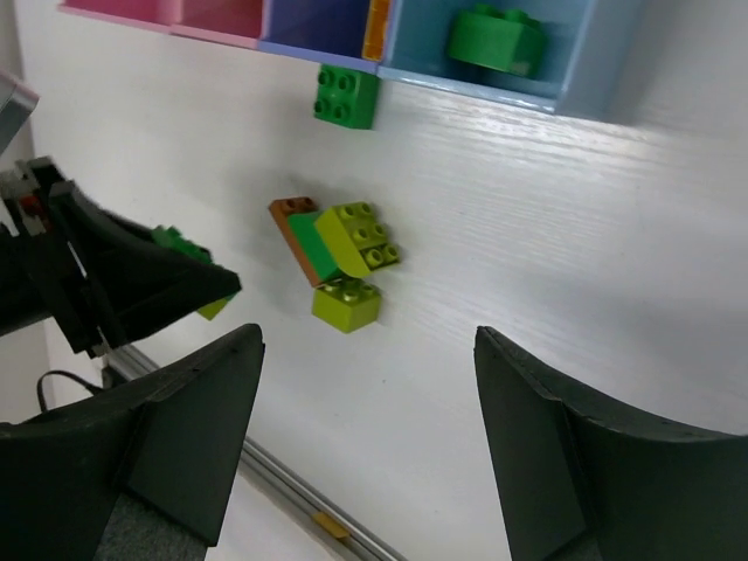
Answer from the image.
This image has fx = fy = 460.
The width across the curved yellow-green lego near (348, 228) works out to 3.6 centimetres.
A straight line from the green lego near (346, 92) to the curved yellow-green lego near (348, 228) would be 7.7 centimetres long.
